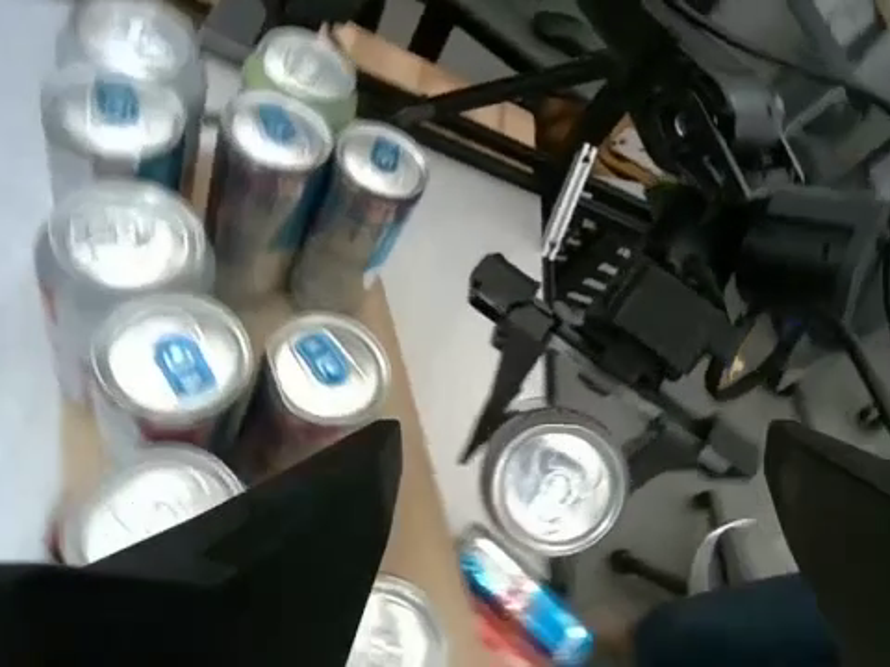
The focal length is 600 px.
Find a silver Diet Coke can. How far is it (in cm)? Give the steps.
Location: (171, 351)
Opposite edges: (160, 296), (182, 441)
Apparent span = sqrt((182 - 160)**2 + (441 - 296)**2) = 147 px
Physical span ~ 5.5 cm
Distance = focal length * physical span / apparent span = 600 * 5.5 / 147 = 22.4 cm
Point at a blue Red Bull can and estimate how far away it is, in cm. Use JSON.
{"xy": [508, 590], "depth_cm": 48.5}
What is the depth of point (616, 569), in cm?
158.5
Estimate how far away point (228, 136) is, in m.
0.28
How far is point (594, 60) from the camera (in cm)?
68.5
